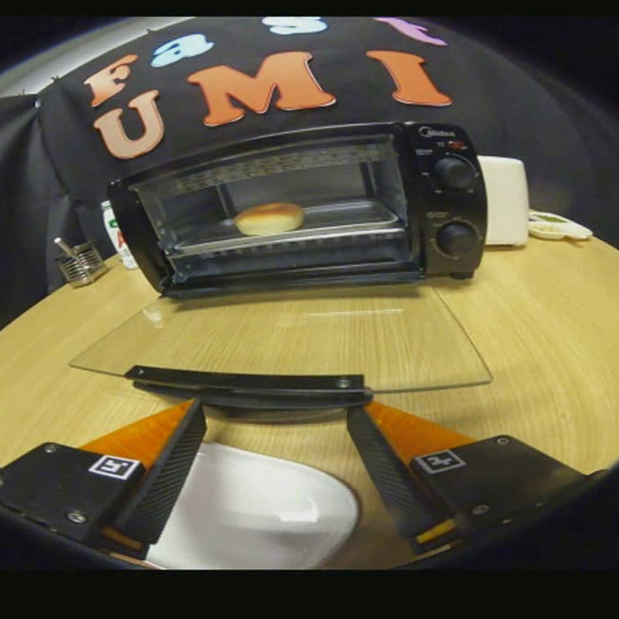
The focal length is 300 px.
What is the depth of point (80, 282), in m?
0.57
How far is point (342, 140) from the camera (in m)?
0.22
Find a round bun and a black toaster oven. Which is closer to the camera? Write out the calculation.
Round bun: pixel (270, 219), depth ≈ 29.9 cm
Black toaster oven: pixel (451, 206), depth ≈ 21.1 cm
Comparison: 21.1 < 29.9
Answer: black toaster oven
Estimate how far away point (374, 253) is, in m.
0.28
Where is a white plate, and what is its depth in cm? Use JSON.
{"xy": [257, 510], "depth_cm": 11.2}
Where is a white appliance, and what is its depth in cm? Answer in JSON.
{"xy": [506, 198], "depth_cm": 27.3}
